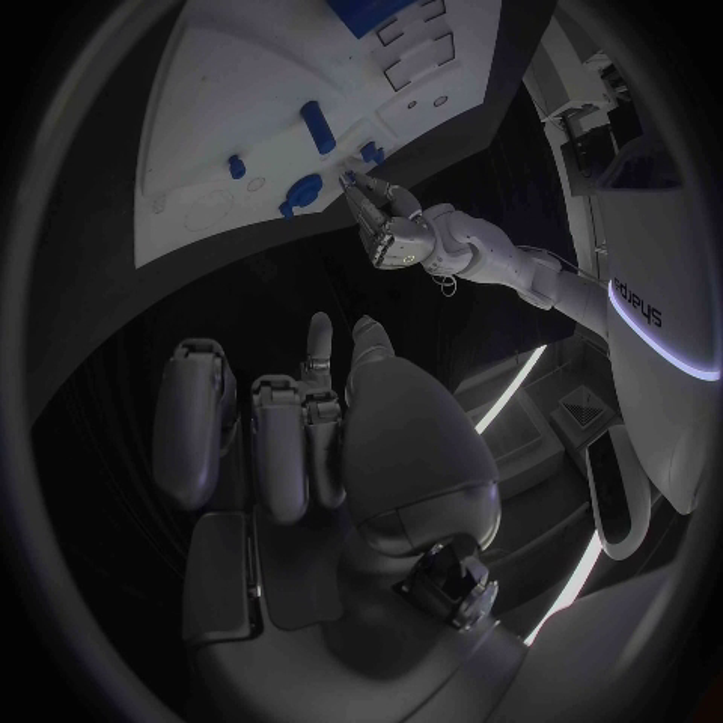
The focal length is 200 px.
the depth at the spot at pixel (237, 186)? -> Around 17.0cm
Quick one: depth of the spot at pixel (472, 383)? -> Around 300.4cm
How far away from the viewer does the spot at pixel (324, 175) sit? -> Around 27.0cm
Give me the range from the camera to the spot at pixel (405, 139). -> Around 26.1cm
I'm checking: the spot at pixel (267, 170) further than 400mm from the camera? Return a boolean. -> False
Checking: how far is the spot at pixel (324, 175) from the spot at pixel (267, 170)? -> Around 12.2cm
